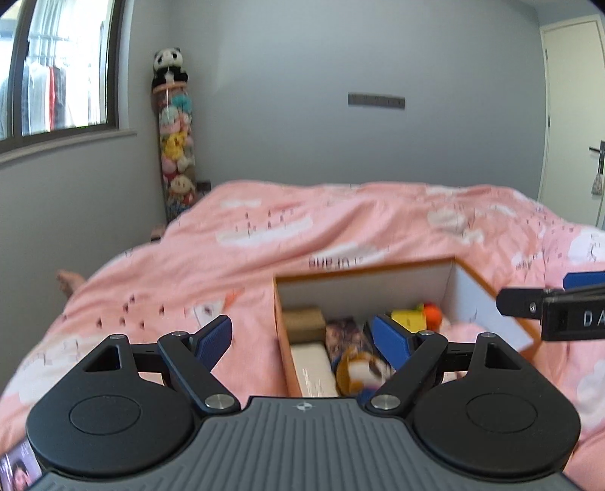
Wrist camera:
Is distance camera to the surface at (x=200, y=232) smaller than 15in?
No.
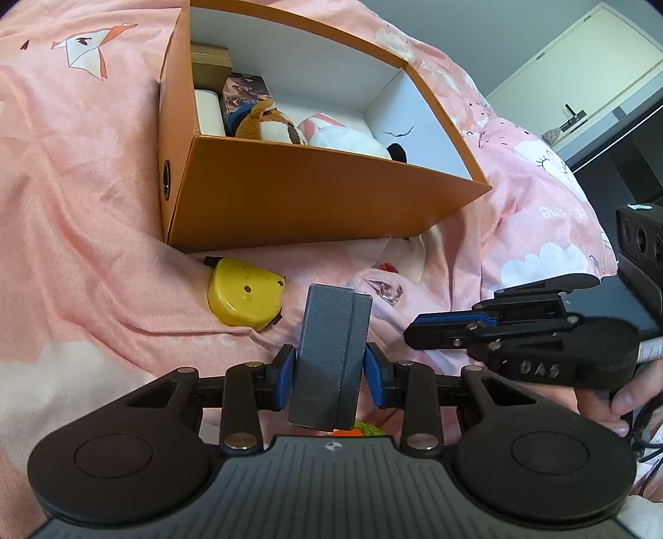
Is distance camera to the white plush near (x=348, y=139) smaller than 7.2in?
No.
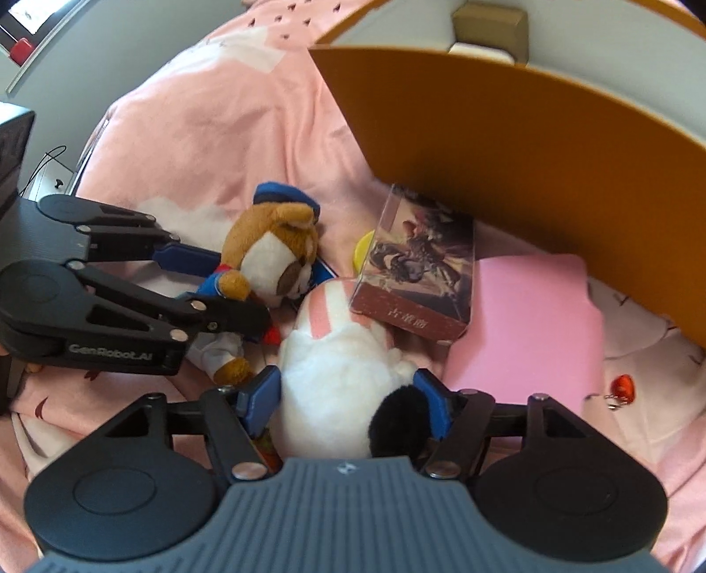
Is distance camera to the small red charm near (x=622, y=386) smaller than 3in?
No.
